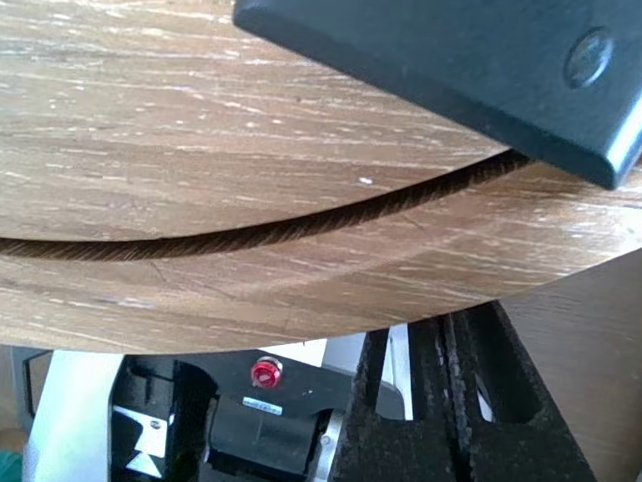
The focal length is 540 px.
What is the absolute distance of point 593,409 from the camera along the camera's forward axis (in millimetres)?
725

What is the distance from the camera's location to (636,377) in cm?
68.5

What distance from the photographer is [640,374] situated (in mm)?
682

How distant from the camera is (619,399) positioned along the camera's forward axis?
2.315 ft

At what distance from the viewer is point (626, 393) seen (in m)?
0.70

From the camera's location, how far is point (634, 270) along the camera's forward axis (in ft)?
2.08

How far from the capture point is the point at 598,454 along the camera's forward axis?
74.8 cm
